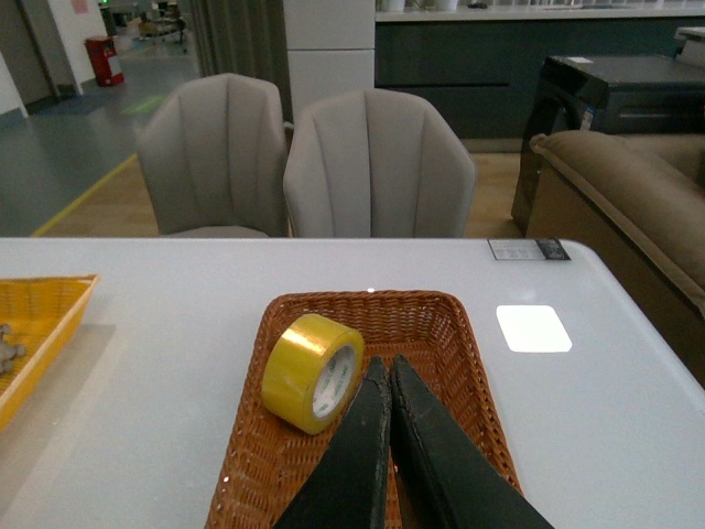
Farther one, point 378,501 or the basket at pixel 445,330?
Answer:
The basket at pixel 445,330, by depth.
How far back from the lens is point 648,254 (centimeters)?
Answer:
About 104.7 cm from the camera.
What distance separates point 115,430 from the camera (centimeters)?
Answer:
Maybe 49.2 cm.
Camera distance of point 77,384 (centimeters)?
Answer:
It's roughly 54.6 cm from the lens.
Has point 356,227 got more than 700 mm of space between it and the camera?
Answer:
yes
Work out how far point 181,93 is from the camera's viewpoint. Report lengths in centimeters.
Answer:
Roughly 129.8 cm.
